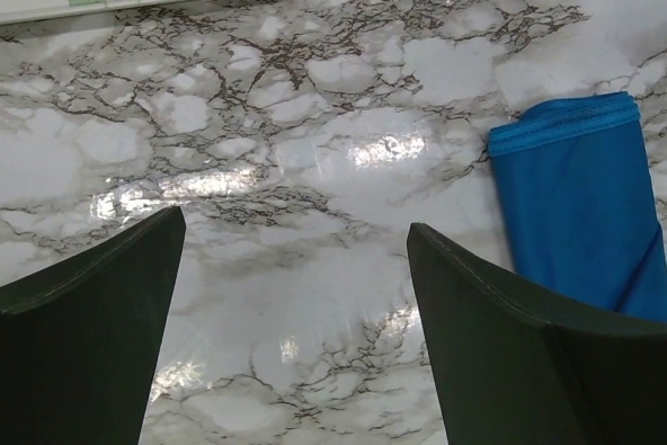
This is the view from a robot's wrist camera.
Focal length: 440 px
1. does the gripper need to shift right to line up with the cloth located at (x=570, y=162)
yep
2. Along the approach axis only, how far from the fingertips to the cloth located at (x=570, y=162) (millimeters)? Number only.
86
